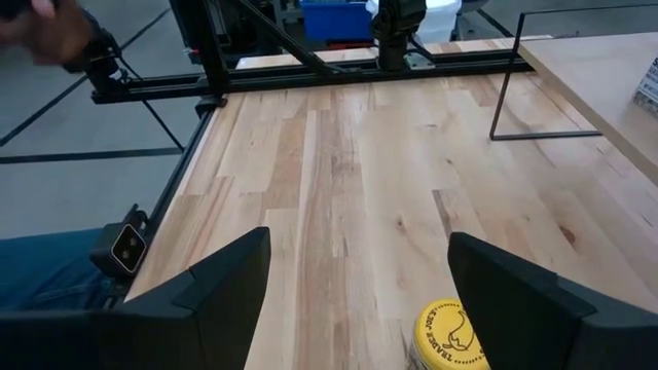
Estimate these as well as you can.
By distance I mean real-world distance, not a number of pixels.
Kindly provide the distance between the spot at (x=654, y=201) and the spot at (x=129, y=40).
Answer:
approximately 398.5 centimetres
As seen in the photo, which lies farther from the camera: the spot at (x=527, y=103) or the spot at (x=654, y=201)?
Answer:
the spot at (x=527, y=103)
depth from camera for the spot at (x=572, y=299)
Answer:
approximately 6.3 centimetres
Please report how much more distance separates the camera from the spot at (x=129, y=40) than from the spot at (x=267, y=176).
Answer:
approximately 274.6 centimetres
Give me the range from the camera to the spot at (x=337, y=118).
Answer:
approximately 59.8 centimetres
